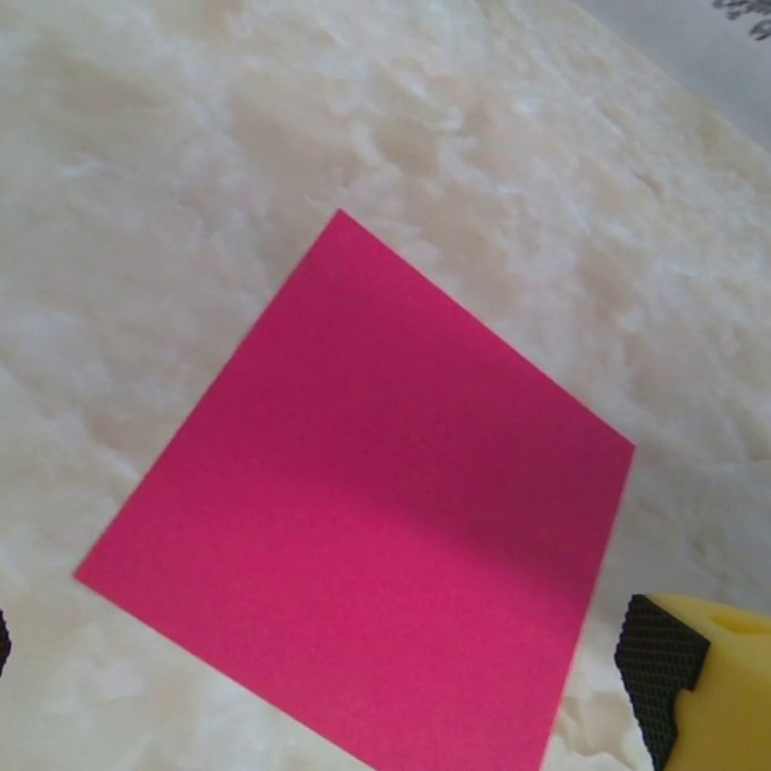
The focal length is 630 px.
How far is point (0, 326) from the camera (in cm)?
21.6
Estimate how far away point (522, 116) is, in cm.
36.2
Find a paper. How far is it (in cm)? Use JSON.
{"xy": [370, 529], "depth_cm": 24.7}
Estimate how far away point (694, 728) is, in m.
0.078
